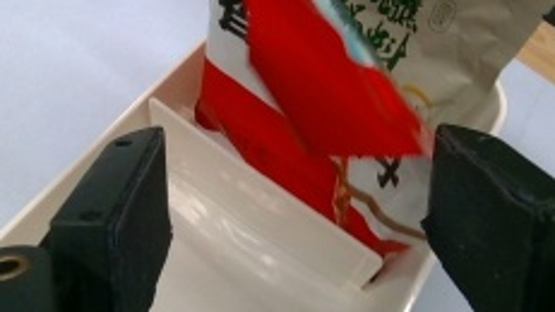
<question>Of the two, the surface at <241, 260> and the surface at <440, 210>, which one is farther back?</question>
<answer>the surface at <241, 260></answer>
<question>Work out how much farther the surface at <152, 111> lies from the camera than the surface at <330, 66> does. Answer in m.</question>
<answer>around 0.080 metres</answer>
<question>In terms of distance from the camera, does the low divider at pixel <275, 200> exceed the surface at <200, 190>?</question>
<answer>nope</answer>
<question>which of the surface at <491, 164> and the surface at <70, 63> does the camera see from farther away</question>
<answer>the surface at <70, 63></answer>
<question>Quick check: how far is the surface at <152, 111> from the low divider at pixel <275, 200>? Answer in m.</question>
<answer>around 0.073 metres</answer>
